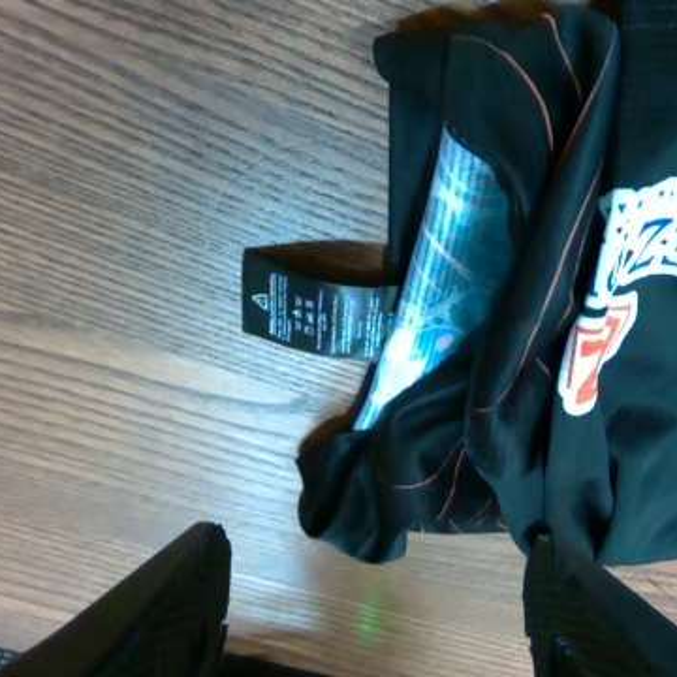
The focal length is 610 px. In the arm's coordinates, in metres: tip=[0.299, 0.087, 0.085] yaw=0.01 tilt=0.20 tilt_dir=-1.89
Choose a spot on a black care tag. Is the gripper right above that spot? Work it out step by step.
Black care tag: pixel (328, 318)
Going straight down, the gripper lands at: (401, 269)
Gap right in the image: about -0.020 m
Gap up in the image: about -0.017 m
Image right, in the arm's axes = (cos(yaw), sin(yaw)) = (cos(0.01), sin(0.01)) = (1.000, 0.010)
Image up, in the arm's axes = (-sin(yaw), cos(yaw)) = (-0.010, 1.000)
Move = gap right * image right + gap up * image up = -0.020 * (1.000, 0.010) + (-0.017) * (-0.010, 1.000) = (-0.020, -0.017) m
New position = tip + move = (0.299, 0.087) + (-0.020, -0.017) = (0.279, 0.070) m
Distance to move = sqrt((-0.020)^2 + (-0.017)^2) = 0.026 m
Lined up (within 0.02 m)? 0.026 >= 0.02, so no
